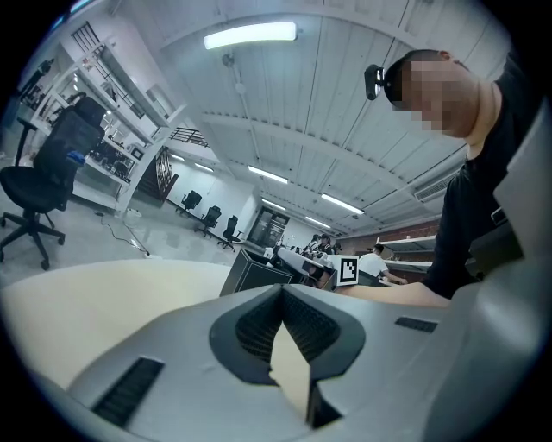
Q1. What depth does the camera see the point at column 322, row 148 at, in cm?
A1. approximately 208.4 cm

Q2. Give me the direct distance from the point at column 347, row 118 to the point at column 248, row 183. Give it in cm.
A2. approximately 376.5 cm

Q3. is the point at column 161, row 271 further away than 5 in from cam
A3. yes

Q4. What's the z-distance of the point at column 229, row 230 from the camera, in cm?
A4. approximately 433.8 cm

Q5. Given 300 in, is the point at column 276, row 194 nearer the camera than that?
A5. yes

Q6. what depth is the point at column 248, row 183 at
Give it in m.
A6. approximately 4.626 m

